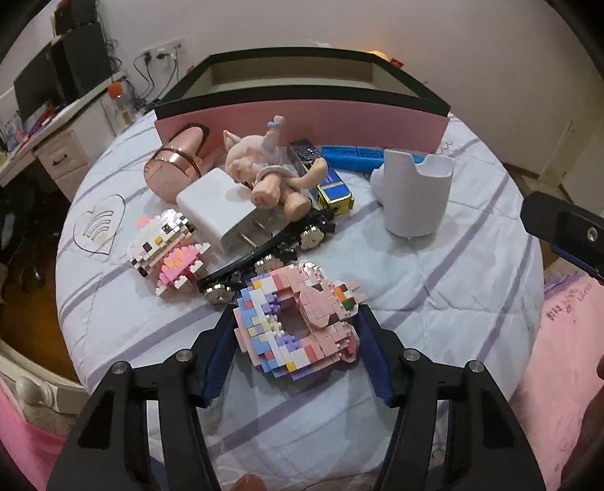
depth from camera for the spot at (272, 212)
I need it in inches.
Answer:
5.8 in
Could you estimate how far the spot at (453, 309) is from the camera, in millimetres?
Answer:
121 mm
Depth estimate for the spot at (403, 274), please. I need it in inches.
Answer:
5.3 in
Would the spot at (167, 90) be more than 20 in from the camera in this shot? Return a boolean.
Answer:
true
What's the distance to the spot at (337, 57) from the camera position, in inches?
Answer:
11.9 in
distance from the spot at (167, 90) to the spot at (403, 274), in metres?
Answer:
1.380 m
